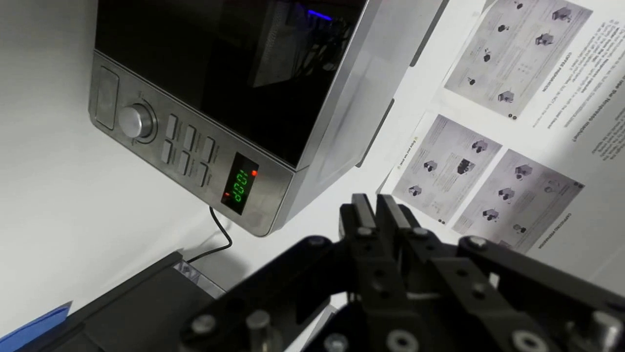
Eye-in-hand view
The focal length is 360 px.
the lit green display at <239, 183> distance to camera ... 31.4 centimetres
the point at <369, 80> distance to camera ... 33.1 centimetres
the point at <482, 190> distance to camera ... 59.9 centimetres
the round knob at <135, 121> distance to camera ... 33.3 centimetres
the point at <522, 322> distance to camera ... 8.1 centimetres
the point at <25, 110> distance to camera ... 35.4 centimetres
